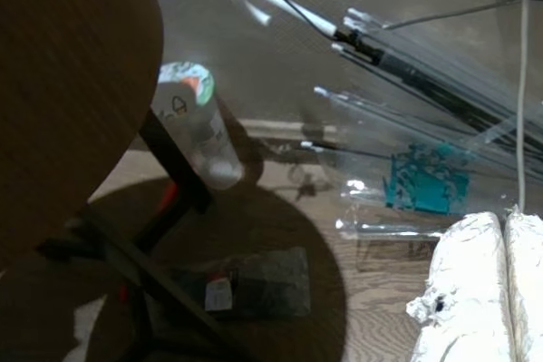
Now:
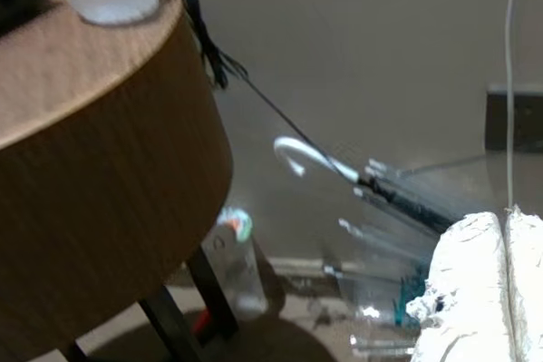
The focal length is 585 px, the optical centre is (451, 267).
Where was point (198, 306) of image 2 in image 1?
[164, 176]
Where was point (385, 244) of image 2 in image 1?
[372, 115]
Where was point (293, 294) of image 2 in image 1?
[271, 159]
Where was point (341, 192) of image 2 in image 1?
[316, 46]
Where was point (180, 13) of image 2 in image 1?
out of view
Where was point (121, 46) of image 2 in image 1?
out of view
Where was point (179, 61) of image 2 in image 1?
out of view
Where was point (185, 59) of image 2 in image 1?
out of view
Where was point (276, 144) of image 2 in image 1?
out of view
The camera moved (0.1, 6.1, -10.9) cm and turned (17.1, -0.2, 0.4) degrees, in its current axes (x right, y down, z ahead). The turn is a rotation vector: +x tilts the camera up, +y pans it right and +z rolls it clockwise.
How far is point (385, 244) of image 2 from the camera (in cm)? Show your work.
Match in image 1: (372, 115)
Lens distortion: small
With the camera's turn undone = (372, 115) rotated by (-17.1, 0.2, -0.4) degrees = (376, 293)
Shift in y = 293 - 244 = 49 px
Pixels from centre = 293 - 267 = 26 px
Depth = (focal length × move down - pixels from centre × move ahead) / shift = (585 × 6.1 - 26 × (-10.9)) / 49 = (3568.5 - (-283.4)) / 49 = 3851.9 / 49 = 78.6 cm
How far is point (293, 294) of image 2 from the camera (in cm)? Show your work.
Match in image 1: (271, 159)
Lens distortion: small
With the camera's turn undone = (271, 159) rotated by (-17.1, 0.2, -0.4) degrees = (275, 336)
Shift in y = 336 - 294 = 42 px
Pixels from centre = 336 - 267 = 69 px
Depth = (focal length × move down - pixels from centre × move ahead) / shift = (585 × 6.1 - 69 × (-10.9)) / 42 = (3568.5 - (-752.1)) / 42 = 4320.6 / 42 = 102.9 cm
